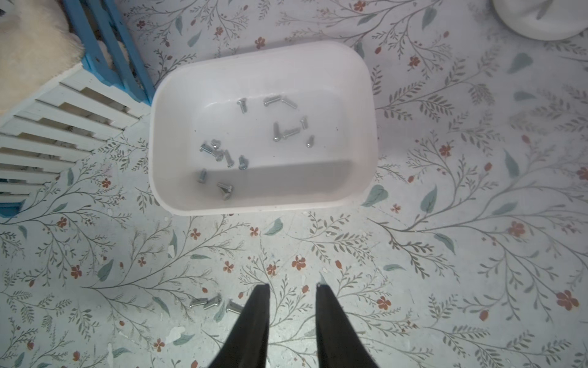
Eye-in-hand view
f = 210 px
Prompt: Please give distance of the box near (171, 134) from the dozen small silver screws near (276, 132). (Unit: m)
Response: About 0.133 m

Prompt: Work out how far the surface at (193, 222) is from the leaf-printed desktop near (446, 255). (Unit: m)
Response: About 0.318 m

Prompt: What's the straight distance from the surface at (66, 97) over to the surface at (162, 93) (m)?
Response: About 0.105 m

Prompt: How much distance separates the camera from the surface at (94, 43) (m)?
Response: About 0.233 m

Prompt: Out of the leaf-printed desktop near (446, 255) and the surface at (116, 201), which one is the farther away?
Response: The surface at (116, 201)

